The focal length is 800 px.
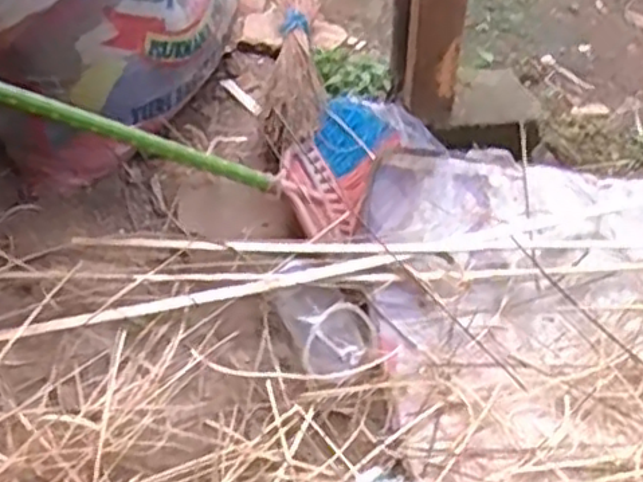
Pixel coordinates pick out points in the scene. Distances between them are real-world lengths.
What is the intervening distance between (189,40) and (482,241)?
1.478 ft

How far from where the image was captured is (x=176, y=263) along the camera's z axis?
0.920 m

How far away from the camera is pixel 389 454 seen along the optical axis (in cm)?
79.4

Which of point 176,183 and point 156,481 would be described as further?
point 176,183

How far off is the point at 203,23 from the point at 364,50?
38.4 centimetres

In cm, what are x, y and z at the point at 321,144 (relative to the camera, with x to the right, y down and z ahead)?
(0.0, -12.6, 104.5)

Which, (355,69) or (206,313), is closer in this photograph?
(206,313)

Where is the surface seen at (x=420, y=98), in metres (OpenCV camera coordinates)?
(0.140, -0.200, 1.126)

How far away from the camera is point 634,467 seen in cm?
79.8

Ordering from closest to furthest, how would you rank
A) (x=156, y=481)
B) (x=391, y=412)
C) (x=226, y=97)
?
1. (x=156, y=481)
2. (x=391, y=412)
3. (x=226, y=97)

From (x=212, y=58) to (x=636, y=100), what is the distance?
0.720 m

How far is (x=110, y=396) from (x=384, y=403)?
28.0cm

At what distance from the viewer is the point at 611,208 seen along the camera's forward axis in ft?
3.484

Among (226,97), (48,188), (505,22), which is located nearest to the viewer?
(48,188)

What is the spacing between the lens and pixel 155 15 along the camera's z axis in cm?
96.8

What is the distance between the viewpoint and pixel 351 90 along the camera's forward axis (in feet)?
3.787

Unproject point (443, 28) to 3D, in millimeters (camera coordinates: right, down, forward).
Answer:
(161, -280, 1060)

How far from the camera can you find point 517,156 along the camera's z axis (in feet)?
3.640

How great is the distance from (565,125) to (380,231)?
1.515 ft

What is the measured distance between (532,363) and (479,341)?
62 millimetres

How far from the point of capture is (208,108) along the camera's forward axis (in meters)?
1.172

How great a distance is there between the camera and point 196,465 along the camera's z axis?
0.761 metres

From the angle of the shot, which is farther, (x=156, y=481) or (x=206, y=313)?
(x=206, y=313)
